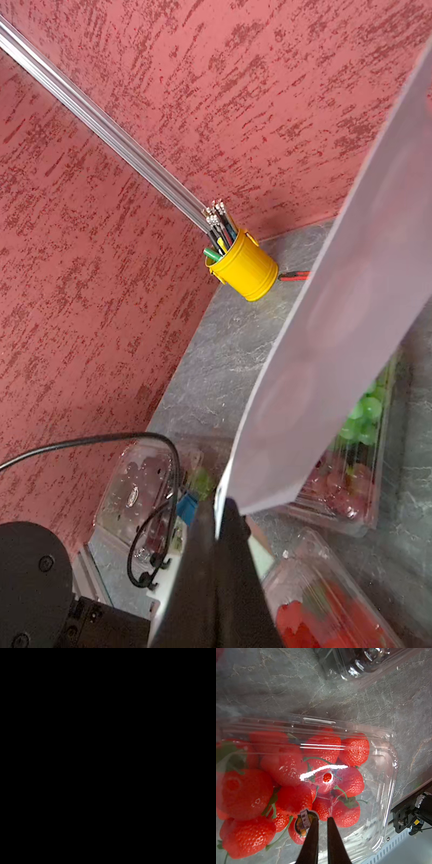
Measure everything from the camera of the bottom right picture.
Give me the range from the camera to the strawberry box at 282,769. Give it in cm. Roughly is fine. 11
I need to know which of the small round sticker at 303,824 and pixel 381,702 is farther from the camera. pixel 381,702
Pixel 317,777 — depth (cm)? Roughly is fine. 12
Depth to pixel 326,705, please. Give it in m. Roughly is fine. 0.18
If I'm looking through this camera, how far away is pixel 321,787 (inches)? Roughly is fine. 5
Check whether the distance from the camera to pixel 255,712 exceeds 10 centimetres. yes
